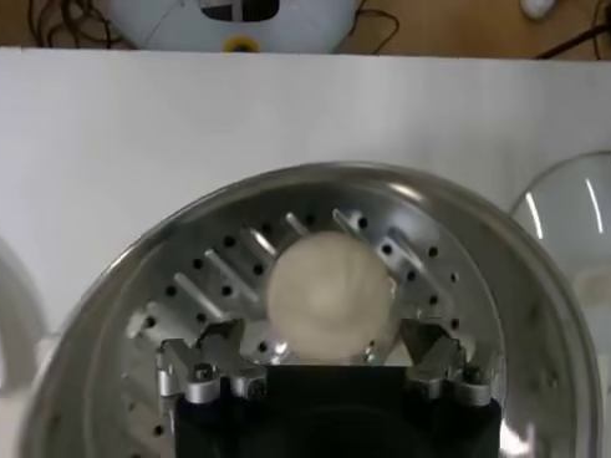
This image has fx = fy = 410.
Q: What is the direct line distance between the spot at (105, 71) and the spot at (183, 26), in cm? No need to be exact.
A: about 56 cm
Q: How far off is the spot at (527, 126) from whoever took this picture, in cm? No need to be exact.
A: about 45 cm
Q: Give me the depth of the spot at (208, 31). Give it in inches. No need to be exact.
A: about 34 in
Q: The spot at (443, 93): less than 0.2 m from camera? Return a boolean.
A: false
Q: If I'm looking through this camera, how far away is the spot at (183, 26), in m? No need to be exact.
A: about 0.85 m
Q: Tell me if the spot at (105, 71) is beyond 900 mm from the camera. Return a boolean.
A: false
